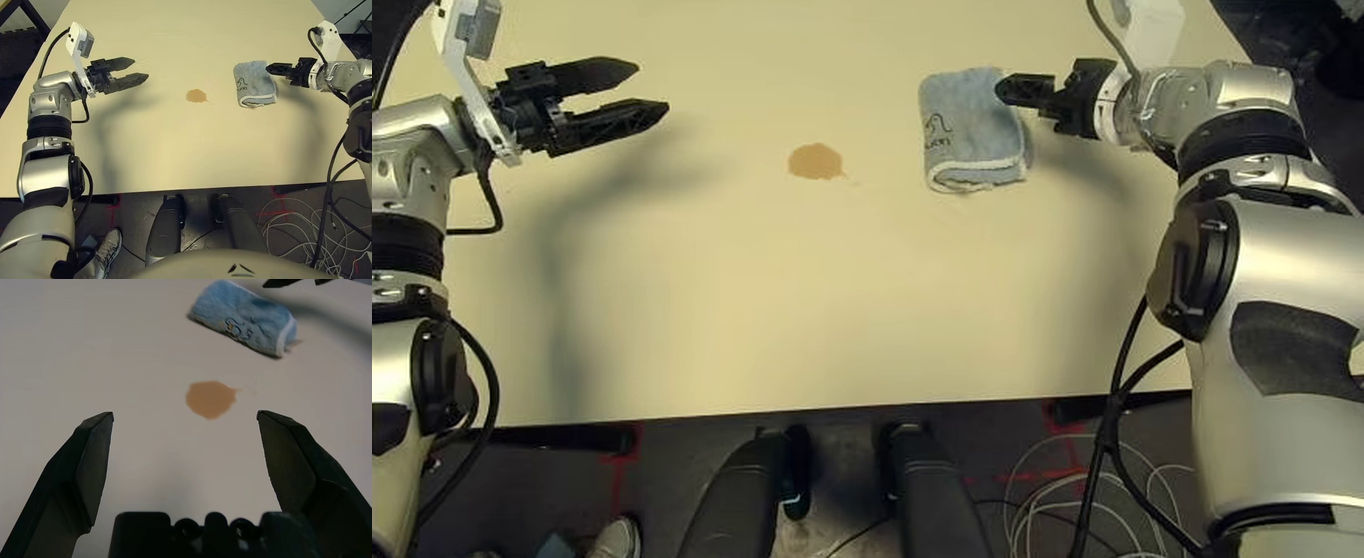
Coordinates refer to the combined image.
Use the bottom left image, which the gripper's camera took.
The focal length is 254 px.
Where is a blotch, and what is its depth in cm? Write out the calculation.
Position in the image: (211, 398)
Opposite edges: (189, 389), (229, 407)
Size in the image = √((229 - 189)² + (407 - 389)²) = 44 px
Physical size ≈ 5.0 cm
Distance = focal length × physical size / size in the image = 254 × 5.0 / 44 = 28.9 cm
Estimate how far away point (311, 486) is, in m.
0.077
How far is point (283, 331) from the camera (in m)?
0.372
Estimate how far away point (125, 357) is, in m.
0.304
